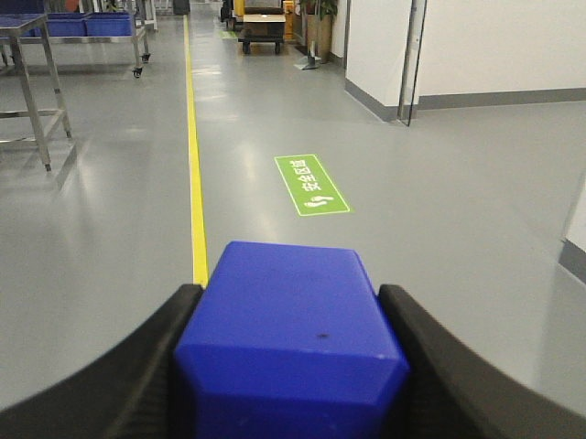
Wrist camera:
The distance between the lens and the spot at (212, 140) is 3.06 meters.
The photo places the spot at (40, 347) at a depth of 1.41 meters.
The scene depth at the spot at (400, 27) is 3.20 meters.
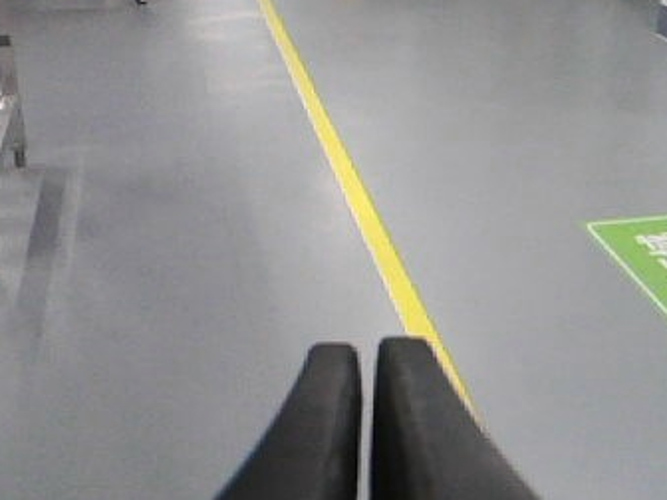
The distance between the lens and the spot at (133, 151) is 2.64 meters.
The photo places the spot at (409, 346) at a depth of 0.11 meters.
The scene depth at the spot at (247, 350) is 1.81 meters.
